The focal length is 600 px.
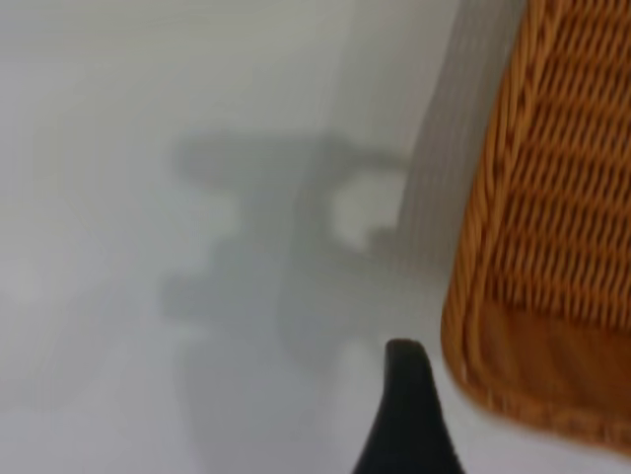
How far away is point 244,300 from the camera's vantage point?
1.093ft

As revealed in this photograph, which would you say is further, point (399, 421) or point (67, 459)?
point (67, 459)

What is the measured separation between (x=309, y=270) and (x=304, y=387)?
6.6 centimetres

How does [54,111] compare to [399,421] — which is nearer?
[399,421]

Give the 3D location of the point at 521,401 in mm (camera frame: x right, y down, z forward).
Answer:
(81, 64, 249)

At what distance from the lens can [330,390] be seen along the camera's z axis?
1.112 feet

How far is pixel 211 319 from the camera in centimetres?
33.3

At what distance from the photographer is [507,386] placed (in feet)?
0.825

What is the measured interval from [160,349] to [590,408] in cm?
21.5

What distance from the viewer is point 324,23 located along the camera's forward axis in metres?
0.326

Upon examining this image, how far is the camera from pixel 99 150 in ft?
1.065

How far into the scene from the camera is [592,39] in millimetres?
309

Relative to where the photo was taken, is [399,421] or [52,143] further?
[52,143]

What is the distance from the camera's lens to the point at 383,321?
33.8 cm

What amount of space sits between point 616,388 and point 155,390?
23.3cm

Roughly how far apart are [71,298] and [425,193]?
0.201 metres

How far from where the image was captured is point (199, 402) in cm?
33.5

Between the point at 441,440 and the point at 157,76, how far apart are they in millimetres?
283

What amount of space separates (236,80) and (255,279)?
0.108 metres

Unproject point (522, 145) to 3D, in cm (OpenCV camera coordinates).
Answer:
(10.3, -5.1, 31.4)

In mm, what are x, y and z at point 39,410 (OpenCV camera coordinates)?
(-153, 90, 331)
